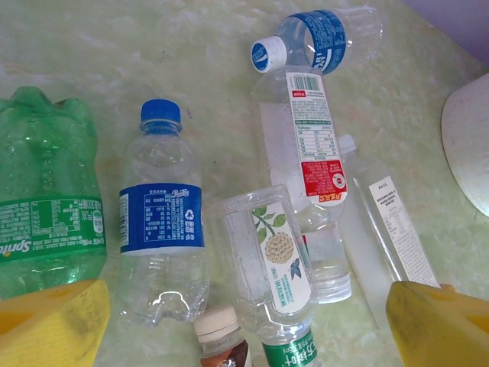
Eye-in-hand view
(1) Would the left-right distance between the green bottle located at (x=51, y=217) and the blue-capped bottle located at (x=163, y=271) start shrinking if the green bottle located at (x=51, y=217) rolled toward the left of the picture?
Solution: No.
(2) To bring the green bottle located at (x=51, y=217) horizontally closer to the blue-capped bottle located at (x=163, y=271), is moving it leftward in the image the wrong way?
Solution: Yes.
